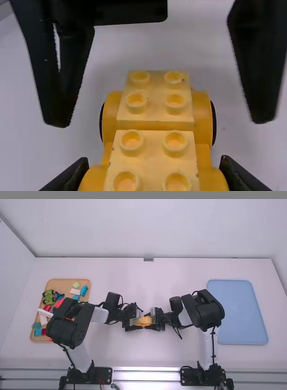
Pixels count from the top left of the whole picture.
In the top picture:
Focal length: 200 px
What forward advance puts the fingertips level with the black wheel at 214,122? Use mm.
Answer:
19mm in the pointing direction.
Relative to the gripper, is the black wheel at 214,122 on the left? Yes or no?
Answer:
No.
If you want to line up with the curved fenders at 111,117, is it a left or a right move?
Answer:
Left, that's it.
